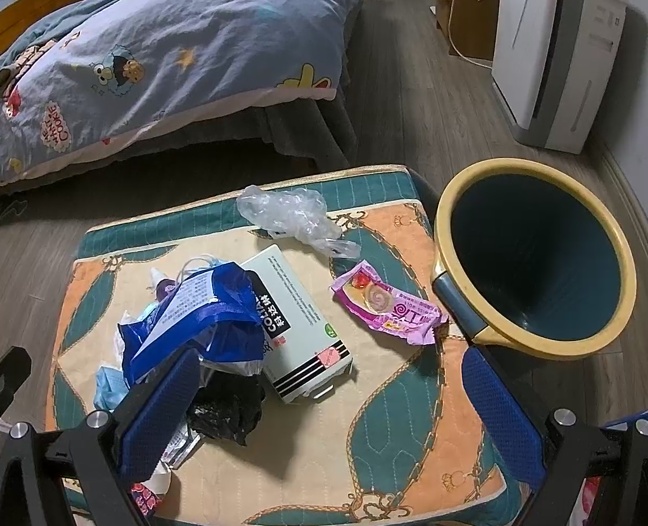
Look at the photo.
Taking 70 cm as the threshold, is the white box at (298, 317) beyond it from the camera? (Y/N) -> N.
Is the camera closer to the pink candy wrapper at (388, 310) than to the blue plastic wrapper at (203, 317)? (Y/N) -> N.
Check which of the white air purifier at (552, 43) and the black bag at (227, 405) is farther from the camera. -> The white air purifier.
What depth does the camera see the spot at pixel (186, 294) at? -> 22.3 cm.
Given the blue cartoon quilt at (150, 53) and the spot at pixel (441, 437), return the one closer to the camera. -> The spot at pixel (441, 437).
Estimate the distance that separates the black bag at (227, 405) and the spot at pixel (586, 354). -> 30.9 cm.
